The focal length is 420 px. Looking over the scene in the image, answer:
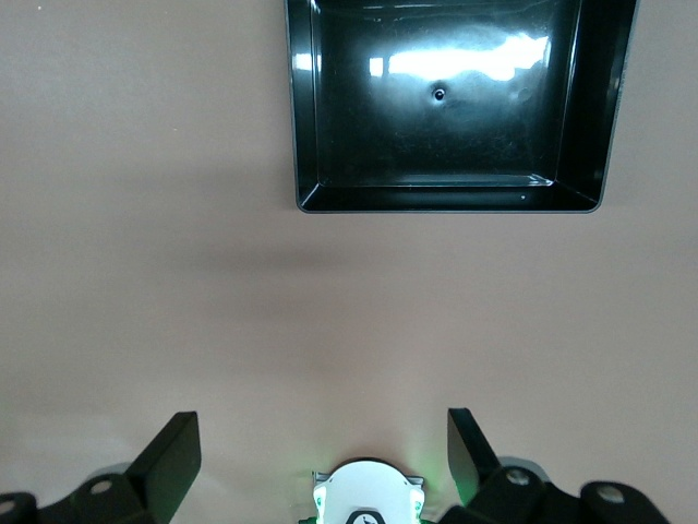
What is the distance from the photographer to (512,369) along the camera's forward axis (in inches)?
24.90

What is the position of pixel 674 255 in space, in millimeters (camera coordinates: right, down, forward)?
(428, -10, 555)

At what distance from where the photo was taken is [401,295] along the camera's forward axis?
60.4cm

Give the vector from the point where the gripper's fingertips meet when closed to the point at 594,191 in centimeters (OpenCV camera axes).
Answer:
(27.2, -13.7, 28.5)

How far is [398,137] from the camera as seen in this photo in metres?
0.531

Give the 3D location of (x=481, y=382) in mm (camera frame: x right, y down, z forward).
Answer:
(199, 182, 645)

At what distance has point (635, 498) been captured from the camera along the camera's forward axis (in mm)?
93

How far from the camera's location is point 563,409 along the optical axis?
0.651 meters

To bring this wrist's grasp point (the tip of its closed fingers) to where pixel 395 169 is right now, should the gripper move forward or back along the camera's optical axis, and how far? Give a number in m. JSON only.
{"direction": "forward", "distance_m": 0.382}

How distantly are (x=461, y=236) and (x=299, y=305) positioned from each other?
25.1cm

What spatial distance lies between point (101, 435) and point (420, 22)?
82.2cm

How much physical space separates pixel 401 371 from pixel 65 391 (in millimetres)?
569

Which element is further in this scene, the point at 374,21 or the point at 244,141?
the point at 244,141

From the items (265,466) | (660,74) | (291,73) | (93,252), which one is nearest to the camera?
(291,73)

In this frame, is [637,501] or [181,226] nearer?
[637,501]

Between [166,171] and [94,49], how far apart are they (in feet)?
0.540

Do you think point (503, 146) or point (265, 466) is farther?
point (265, 466)

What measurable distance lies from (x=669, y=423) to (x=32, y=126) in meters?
1.013

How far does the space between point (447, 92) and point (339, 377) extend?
0.435 meters

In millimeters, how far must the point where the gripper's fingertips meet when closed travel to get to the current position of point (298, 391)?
536

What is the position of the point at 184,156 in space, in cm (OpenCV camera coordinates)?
(-22.1, -14.2, 55.7)

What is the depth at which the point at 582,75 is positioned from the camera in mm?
473

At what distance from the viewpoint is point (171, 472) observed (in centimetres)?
12.6

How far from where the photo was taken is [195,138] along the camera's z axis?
547 millimetres

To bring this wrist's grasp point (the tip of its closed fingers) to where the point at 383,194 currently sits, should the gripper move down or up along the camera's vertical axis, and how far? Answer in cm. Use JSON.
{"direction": "up", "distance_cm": 14.5}

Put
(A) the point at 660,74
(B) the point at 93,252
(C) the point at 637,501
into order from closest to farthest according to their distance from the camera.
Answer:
1. (C) the point at 637,501
2. (A) the point at 660,74
3. (B) the point at 93,252

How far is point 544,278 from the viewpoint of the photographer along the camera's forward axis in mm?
580
